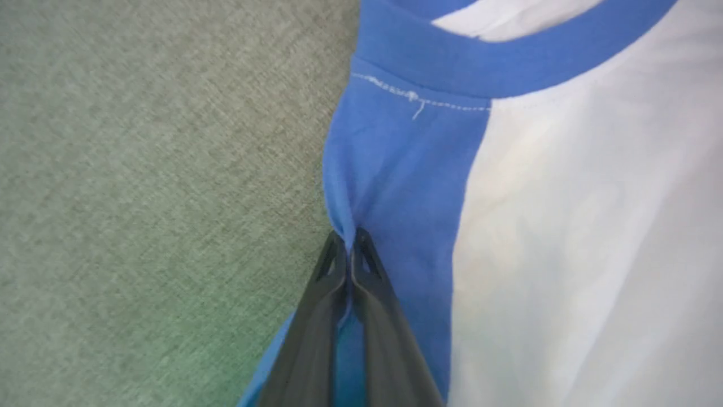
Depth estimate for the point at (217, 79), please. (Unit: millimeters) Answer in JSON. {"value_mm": 96}
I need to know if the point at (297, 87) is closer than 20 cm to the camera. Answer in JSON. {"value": true}
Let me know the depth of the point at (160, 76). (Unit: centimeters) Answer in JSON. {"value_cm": 9.5}
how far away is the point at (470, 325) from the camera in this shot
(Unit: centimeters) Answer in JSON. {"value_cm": 9.5}
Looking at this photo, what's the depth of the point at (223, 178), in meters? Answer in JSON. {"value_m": 0.096}
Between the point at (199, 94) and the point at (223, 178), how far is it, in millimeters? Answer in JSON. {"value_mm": 31}
